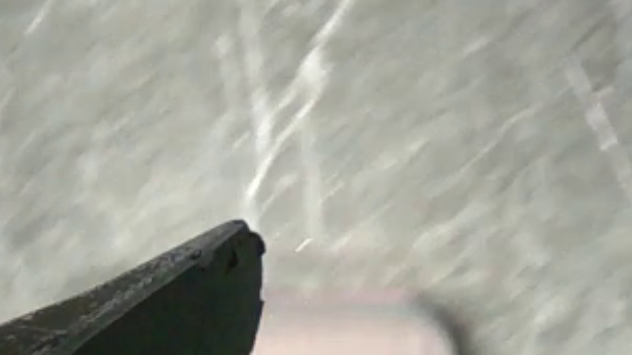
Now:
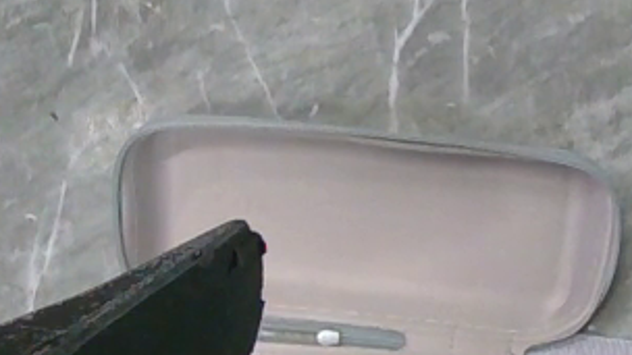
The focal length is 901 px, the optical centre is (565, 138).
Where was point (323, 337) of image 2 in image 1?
out of view
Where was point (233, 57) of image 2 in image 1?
[102, 224]
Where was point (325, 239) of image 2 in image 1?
out of view
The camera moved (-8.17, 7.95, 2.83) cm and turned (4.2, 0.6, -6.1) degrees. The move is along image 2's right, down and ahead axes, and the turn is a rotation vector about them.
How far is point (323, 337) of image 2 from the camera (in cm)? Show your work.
Same point in image 1: out of view, so can't triangulate
Depth by eye ≈ 34.6 cm
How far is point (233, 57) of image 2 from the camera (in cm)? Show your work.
Same point in image 1: (102, 224)
Lens distortion: small
Without the rotation = (102, 224) rotated by (-4.2, -0.6, 6.1) degrees = (76, 241)
Shift in y = 241 - 57 = 184 px
Pixels from centre = 241 - 138 = 103 px
Depth = (focal length × move down - pixels from centre × move ahead) / shift = (901 × 7.95 - 103 × 2.83) / 184 = (7162.95 - 291.49) / 184 = 6871.46 / 184 = 37.3 cm
